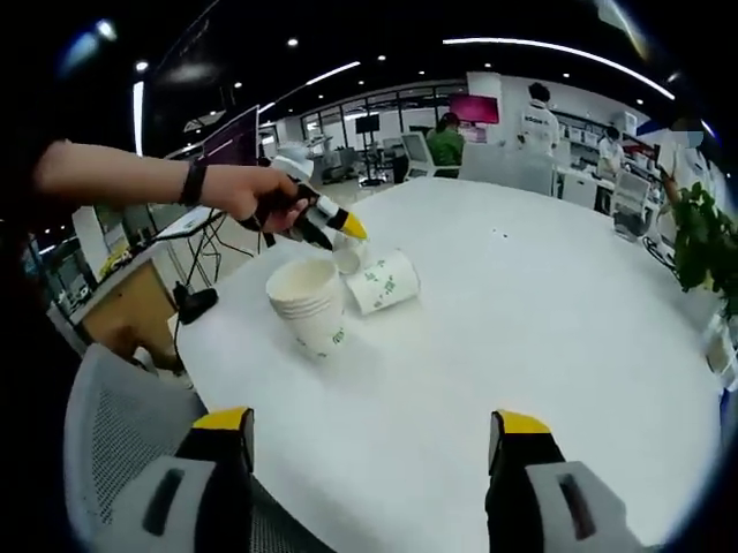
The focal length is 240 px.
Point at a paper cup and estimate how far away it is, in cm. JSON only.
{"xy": [383, 285], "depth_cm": 29.9}
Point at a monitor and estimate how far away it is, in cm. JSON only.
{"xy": [473, 108], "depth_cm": 193.5}
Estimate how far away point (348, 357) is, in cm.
27.6
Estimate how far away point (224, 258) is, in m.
2.54
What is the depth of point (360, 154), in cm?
467.3
